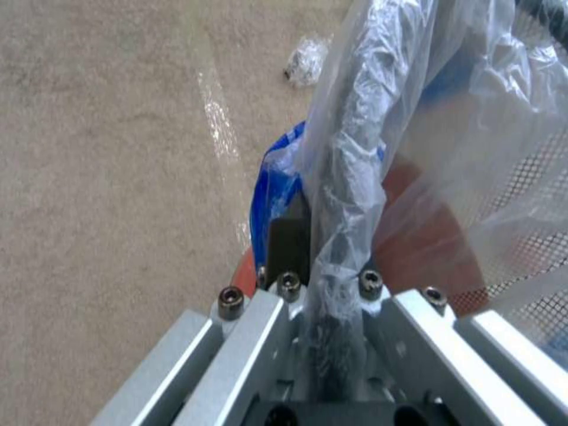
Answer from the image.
Measured in 3D, the distance from the spot at (38, 180) to the spot at (67, 71) is 14.2 centimetres.
For the spot at (216, 108) versus the spot at (13, 258), closer to the camera is the spot at (13, 258).
In camera coordinates, the spot at (159, 90) has a depth of 48.6 centimetres.
In this image, the depth of the spot at (112, 373) is roughly 34.7 centimetres.
From where the picture was taken, the spot at (71, 64) is about 44.3 centimetres away.
From the lens, the spot at (67, 71) is about 43.8 centimetres away.
